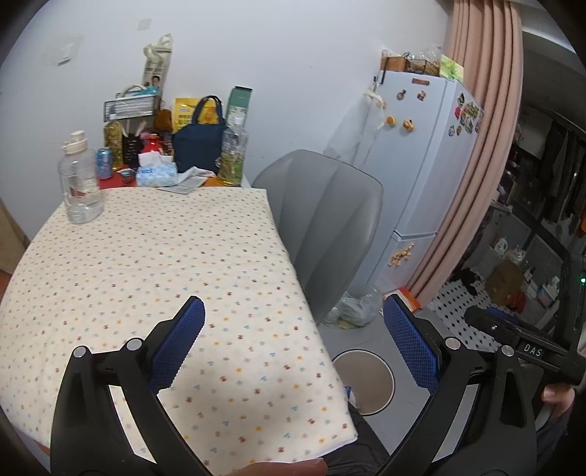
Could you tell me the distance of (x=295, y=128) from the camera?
1122 mm

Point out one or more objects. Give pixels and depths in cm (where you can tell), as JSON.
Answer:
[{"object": "navy bag", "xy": [197, 146], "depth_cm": 69.5}, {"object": "dotted tablecloth", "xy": [146, 264], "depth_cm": 36.1}, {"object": "clear water bottle", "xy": [78, 182]}, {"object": "fridge", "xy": [421, 175], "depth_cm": 91.8}, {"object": "bin", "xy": [370, 381], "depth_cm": 66.4}]

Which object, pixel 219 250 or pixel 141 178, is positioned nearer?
pixel 219 250

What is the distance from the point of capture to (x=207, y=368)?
0.24 meters

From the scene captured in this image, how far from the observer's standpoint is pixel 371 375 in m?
0.66

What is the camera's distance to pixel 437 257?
1.25 metres

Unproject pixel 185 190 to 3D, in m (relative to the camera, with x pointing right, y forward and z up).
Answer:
(-0.331, 0.627, 0.136)

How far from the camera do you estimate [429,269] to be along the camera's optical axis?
1.31 m

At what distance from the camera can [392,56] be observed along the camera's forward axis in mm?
900

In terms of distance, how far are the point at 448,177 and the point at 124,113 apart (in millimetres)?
1592

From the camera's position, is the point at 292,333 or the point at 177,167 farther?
the point at 177,167

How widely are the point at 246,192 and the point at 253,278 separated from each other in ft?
1.22

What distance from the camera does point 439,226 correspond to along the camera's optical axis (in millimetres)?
1229

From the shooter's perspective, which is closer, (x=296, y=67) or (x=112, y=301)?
(x=112, y=301)

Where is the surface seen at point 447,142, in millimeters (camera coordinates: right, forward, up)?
(734, 815, 436)

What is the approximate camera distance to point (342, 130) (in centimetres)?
119.5

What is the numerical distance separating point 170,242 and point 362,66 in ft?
4.34

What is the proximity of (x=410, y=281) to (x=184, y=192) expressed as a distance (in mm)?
1523
